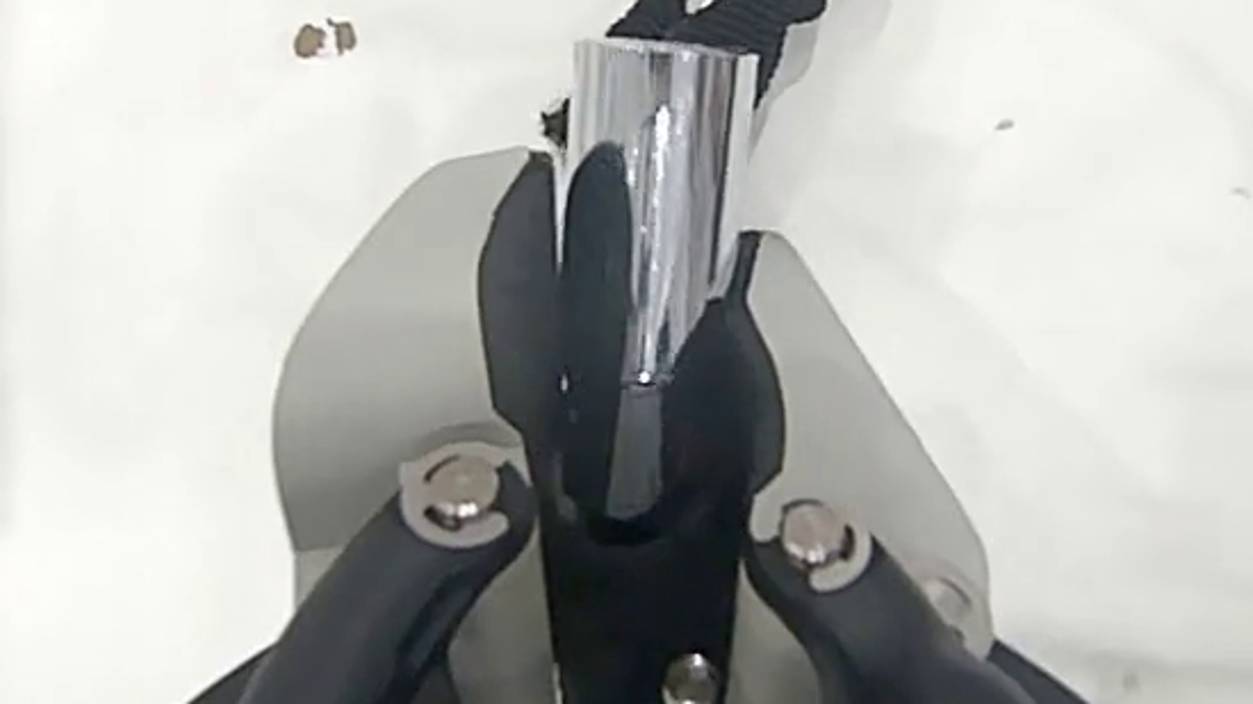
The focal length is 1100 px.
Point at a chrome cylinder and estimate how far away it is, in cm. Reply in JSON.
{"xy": [654, 115], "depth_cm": 11.4}
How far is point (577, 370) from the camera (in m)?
0.112
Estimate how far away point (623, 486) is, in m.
0.109
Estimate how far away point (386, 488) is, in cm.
9.2
